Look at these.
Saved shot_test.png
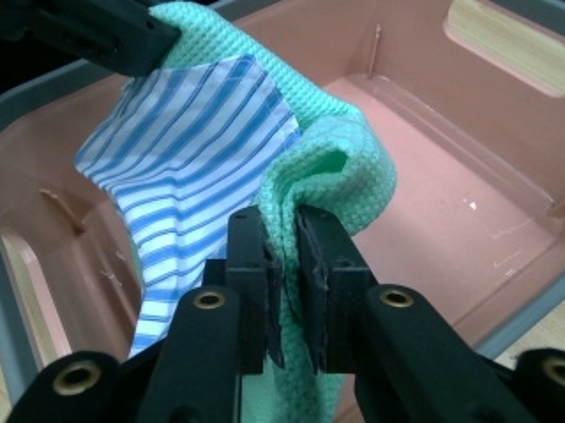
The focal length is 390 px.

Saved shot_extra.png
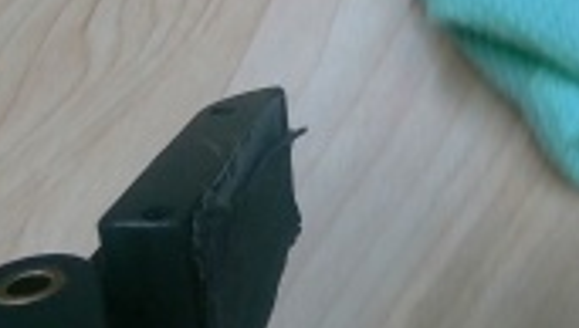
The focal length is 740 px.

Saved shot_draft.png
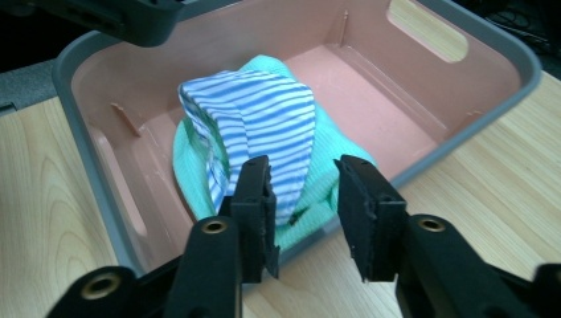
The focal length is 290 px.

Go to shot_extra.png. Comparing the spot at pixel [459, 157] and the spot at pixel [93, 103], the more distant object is the spot at pixel [93, 103].
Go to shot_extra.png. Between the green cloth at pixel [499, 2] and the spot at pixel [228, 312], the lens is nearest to the spot at pixel [228, 312].
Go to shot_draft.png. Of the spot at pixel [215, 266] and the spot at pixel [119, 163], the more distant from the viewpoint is the spot at pixel [119, 163].
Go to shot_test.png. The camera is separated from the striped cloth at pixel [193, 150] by 13 centimeters.
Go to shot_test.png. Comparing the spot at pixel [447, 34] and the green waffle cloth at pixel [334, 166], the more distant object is the spot at pixel [447, 34].
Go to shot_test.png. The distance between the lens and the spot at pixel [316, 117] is 13 centimeters.
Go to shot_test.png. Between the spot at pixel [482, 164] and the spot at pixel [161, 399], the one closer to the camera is the spot at pixel [161, 399].
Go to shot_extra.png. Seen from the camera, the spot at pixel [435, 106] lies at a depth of 15 centimeters.
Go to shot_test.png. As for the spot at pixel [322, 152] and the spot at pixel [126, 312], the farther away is the spot at pixel [126, 312].
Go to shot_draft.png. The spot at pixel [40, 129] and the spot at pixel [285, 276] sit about 25 centimeters from each other.
